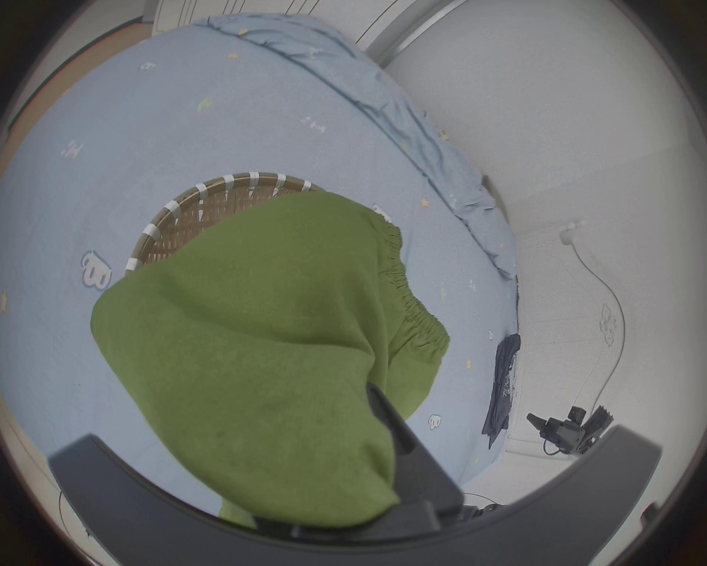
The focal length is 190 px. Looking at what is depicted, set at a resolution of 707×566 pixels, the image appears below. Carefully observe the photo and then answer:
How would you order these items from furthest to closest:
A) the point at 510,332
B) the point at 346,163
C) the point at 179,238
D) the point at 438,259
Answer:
the point at 510,332, the point at 438,259, the point at 346,163, the point at 179,238

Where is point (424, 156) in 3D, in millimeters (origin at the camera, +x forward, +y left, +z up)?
(489, -216, 384)

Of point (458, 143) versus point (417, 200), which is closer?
point (417, 200)

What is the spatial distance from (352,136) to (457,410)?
71.8 centimetres

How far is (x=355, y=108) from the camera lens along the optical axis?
39.4 centimetres

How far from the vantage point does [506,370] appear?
65.5 centimetres

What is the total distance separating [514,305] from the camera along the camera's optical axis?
0.896 metres

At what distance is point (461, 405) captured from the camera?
1.380 feet

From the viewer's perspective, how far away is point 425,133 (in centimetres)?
47.1

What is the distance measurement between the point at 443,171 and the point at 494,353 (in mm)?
684

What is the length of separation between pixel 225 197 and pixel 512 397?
4.435ft

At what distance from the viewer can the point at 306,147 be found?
282 mm

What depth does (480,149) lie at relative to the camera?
1.114m

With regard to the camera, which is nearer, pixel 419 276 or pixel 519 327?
pixel 419 276

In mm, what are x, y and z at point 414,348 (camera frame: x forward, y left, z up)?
(173, -59, -62)

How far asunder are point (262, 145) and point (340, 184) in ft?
0.466

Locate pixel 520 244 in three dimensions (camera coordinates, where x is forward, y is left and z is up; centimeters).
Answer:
(111.0, -123.2, 28.9)

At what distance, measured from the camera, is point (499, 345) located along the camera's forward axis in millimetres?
649

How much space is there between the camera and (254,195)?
16.2cm

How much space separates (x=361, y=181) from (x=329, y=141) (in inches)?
4.07

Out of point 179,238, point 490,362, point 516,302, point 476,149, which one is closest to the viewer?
point 179,238

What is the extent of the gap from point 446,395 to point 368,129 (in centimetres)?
67.5
